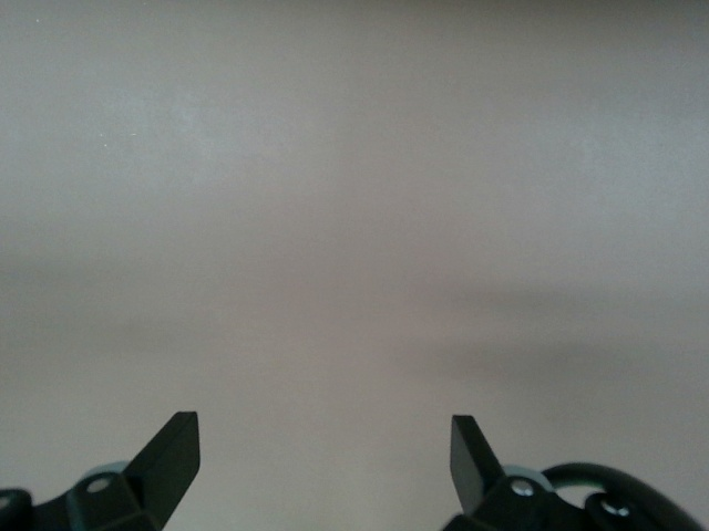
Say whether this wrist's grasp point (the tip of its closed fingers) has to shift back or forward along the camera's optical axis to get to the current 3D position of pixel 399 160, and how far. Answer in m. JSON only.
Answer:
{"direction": "forward", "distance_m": 0.358}

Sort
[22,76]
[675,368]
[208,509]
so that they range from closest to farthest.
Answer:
[22,76] → [675,368] → [208,509]

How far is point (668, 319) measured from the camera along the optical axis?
0.547 meters

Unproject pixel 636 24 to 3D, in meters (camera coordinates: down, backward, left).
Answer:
(-0.280, -0.489, -0.321)

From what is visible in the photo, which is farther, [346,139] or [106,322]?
[106,322]

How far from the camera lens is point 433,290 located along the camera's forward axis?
0.548 metres

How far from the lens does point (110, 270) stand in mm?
554

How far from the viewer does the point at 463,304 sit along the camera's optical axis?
1.807 feet

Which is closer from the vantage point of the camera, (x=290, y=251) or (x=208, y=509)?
(x=290, y=251)

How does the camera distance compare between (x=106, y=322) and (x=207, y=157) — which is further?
(x=106, y=322)

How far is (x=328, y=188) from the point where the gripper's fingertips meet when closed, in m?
0.399

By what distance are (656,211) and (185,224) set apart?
587 millimetres

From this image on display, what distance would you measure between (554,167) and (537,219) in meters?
0.065

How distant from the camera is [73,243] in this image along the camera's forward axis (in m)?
0.549

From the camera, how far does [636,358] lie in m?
0.557

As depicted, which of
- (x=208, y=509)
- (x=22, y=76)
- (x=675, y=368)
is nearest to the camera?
(x=22, y=76)

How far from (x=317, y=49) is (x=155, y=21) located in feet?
0.637

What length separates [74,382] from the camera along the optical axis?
0.582m

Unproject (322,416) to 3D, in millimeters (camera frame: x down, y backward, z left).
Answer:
(203, -581, 47)

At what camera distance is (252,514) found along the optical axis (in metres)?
0.610

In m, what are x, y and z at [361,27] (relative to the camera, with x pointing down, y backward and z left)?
(-0.281, -0.497, -0.005)

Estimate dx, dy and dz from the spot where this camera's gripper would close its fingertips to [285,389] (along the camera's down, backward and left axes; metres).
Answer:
(0.106, -0.412, 0.086)

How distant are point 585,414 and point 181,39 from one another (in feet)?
2.298

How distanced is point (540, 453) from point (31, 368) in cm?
70.5

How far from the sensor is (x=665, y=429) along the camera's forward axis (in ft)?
1.877

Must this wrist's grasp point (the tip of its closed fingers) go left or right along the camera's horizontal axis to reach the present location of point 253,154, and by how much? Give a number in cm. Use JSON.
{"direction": "left", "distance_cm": 11.7}

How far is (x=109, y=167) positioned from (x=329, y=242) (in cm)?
29.1
